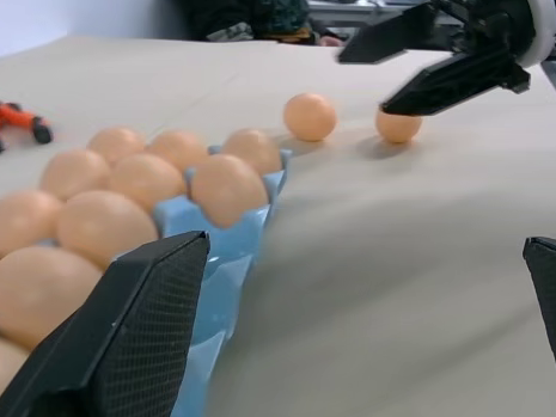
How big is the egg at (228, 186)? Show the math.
Physical size: about 3.6 cm
Edge pixels: (200, 206), (254, 170)
Size in pixels = sqrt((254 - 200)^2 + (206 - 170)^2) = 65 px
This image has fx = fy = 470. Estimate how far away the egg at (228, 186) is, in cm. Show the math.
Depth = focal length * physical size / size in pixels = 470 * 3.6 / 65 = 26.0 cm
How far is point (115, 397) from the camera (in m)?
0.062
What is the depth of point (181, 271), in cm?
8.5
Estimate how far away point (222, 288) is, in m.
0.206
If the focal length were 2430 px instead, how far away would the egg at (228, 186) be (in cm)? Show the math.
Depth = focal length * physical size / size in pixels = 2430 * 3.6 / 65 = 134.6 cm
